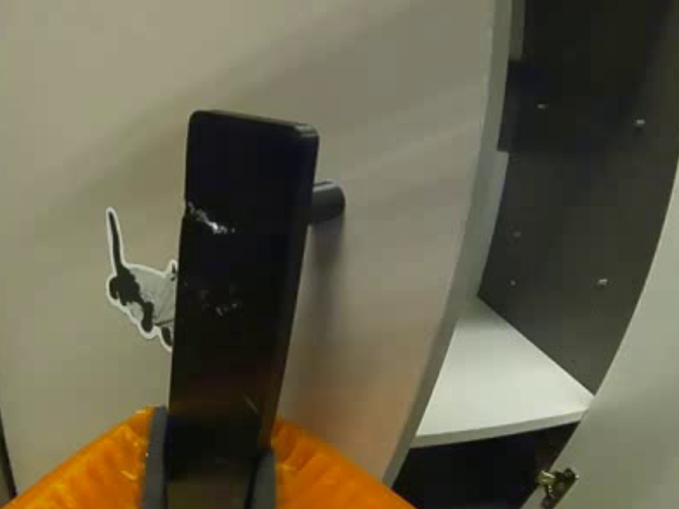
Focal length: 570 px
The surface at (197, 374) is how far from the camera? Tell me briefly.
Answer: From the lens, the surface at (197, 374) is about 4.6 in away.
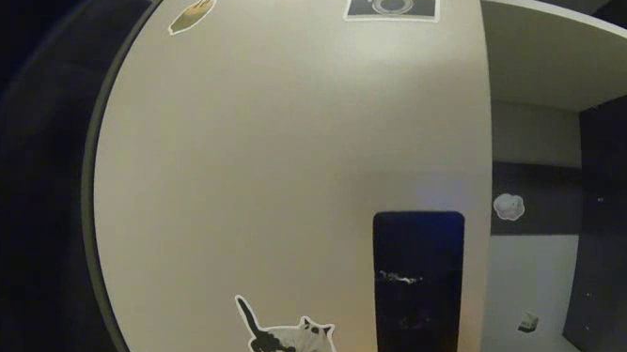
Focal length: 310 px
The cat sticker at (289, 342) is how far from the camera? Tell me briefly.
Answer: From the lens, the cat sticker at (289, 342) is about 5.4 in away.
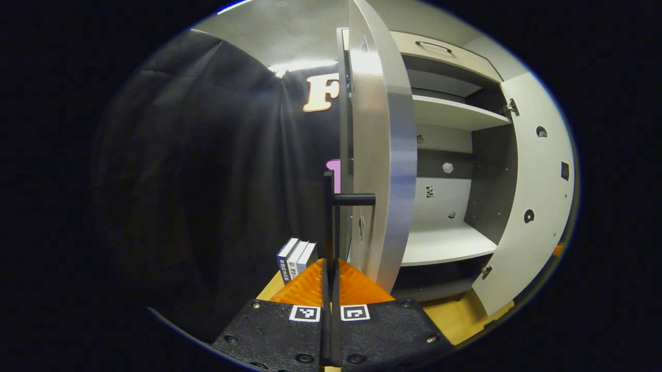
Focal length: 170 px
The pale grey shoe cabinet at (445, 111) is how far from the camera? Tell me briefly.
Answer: From the lens, the pale grey shoe cabinet at (445, 111) is about 12.5 in away.
